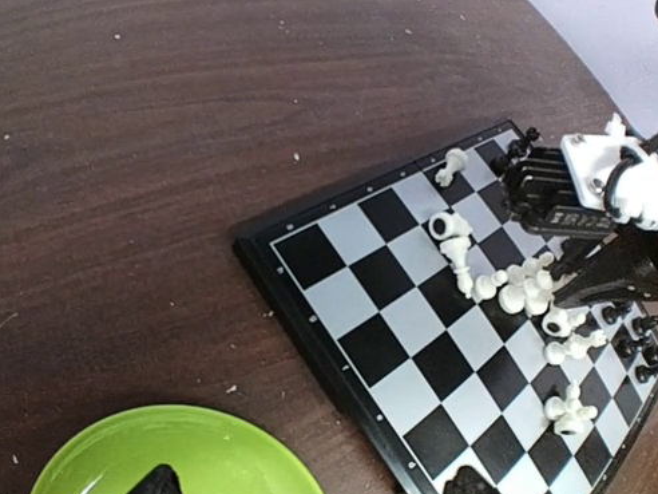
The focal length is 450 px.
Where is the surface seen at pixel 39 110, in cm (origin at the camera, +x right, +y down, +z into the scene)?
(-19.7, -9.5, 25.5)

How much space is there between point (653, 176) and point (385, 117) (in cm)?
22.0

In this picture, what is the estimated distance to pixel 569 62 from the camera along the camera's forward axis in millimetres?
536

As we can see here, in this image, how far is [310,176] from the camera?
29.8 centimetres

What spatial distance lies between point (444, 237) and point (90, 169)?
22.7 centimetres

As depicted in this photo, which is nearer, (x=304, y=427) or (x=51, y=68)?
(x=304, y=427)

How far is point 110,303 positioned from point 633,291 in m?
0.300

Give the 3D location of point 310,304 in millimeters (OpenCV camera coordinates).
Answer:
(-10, 31, 240)

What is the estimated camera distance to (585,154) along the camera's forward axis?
0.170 meters

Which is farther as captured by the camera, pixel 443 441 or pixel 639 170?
pixel 443 441

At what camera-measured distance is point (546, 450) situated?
0.245 metres

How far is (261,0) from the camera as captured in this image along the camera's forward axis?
0.374 metres

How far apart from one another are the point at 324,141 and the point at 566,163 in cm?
18.3

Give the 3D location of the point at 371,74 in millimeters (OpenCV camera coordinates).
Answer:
(37, -149, 368)

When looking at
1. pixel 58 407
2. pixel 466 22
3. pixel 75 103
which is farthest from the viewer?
pixel 466 22

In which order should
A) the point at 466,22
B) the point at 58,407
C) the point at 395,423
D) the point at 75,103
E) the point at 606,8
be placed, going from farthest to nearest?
the point at 606,8 > the point at 466,22 > the point at 75,103 > the point at 395,423 > the point at 58,407

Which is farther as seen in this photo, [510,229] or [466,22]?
[466,22]

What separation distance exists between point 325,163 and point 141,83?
146 millimetres

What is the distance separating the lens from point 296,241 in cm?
25.4

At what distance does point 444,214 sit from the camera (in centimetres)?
27.8

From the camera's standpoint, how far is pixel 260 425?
219 mm

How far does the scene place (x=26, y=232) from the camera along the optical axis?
220mm

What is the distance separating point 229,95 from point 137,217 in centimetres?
11.9
